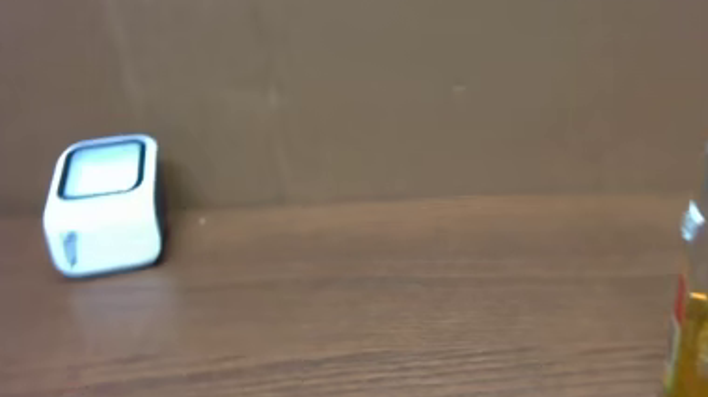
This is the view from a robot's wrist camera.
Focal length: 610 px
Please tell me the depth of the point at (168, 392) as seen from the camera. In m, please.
Roughly 0.392 m.
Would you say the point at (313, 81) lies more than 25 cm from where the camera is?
yes
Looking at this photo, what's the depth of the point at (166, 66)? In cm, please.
I'd say 61.9 cm.
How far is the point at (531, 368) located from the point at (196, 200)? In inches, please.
Approximately 16.9 in.
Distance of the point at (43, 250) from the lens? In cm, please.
The point at (43, 250) sits about 61.4 cm away.
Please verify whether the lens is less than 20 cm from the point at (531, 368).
no
